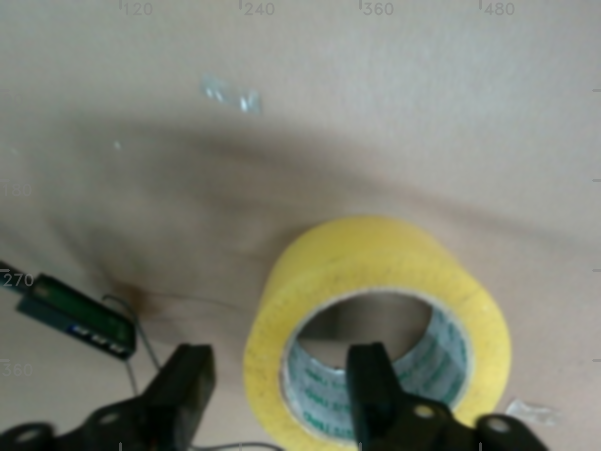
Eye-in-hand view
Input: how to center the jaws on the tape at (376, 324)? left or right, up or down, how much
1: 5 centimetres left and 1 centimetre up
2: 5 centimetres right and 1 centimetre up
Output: 2
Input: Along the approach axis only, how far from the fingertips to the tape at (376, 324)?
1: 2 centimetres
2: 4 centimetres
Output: 2
